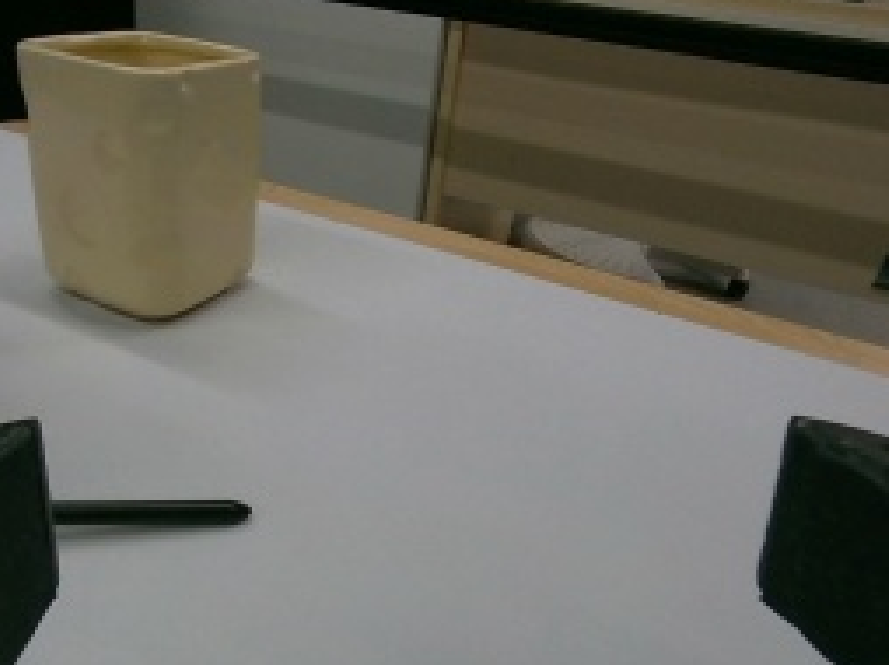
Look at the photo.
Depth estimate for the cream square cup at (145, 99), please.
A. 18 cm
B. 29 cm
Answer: B.
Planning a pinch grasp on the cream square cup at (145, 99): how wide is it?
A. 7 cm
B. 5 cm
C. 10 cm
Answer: C.
